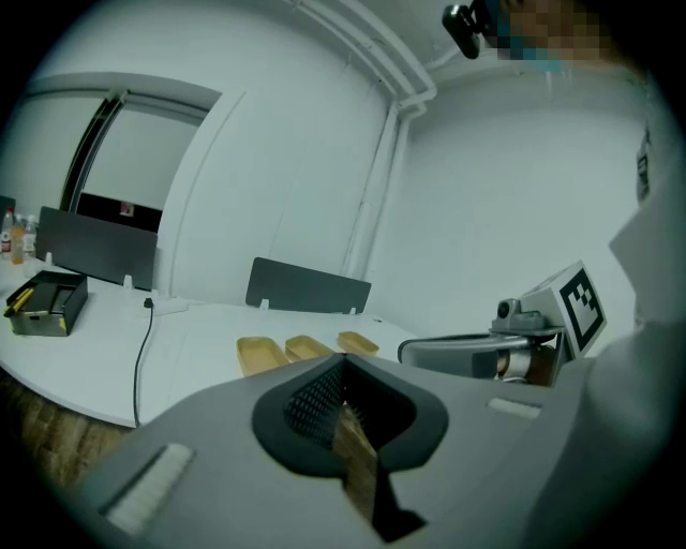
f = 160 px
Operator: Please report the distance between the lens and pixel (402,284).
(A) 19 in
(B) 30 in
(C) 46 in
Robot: (C)
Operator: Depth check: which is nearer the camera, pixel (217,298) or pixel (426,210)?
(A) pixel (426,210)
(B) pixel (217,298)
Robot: (B)
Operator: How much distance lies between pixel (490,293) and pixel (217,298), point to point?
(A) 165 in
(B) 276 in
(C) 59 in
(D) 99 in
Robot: (C)
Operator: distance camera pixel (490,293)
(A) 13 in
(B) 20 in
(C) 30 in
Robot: (C)
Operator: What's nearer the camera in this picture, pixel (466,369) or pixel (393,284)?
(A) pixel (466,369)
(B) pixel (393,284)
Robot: (A)
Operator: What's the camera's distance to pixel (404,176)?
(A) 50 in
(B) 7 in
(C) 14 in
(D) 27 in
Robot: (A)
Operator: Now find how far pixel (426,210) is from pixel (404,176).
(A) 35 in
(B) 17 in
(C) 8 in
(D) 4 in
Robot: (B)
